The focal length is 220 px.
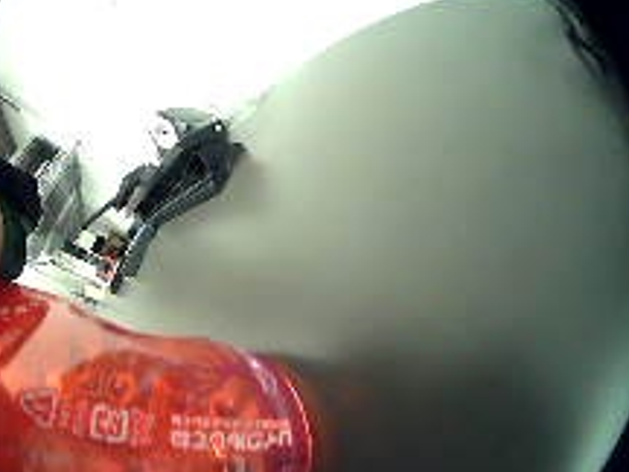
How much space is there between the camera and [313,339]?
68 mm

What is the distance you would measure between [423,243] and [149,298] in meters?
0.223

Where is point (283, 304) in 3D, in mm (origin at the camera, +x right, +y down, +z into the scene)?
(-11, 27, 83)

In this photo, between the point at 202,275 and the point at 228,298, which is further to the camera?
the point at 202,275

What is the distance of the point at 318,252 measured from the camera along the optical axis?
0.286 ft

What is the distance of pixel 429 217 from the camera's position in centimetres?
6.9

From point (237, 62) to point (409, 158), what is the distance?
0.335m

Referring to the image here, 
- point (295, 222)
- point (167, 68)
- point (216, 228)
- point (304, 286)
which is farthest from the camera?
point (167, 68)

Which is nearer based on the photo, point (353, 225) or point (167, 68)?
point (353, 225)

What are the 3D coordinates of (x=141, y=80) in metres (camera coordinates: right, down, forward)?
(-0.270, -0.279, 0.249)

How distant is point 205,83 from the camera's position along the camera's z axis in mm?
284

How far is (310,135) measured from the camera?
141 mm

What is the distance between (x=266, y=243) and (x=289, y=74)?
27.8 cm

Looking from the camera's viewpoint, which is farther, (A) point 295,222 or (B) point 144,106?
(B) point 144,106

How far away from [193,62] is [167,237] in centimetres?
28.3

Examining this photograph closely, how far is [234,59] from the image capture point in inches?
10.54

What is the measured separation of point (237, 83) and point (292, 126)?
8.93 inches

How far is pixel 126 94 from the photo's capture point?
254 millimetres

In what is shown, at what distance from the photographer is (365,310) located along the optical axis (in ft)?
0.212

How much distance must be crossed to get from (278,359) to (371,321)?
36 millimetres

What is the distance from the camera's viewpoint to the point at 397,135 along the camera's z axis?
9.5cm

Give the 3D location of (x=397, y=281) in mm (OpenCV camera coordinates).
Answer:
(25, 13, 64)

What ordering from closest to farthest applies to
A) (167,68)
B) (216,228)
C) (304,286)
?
(304,286) → (216,228) → (167,68)
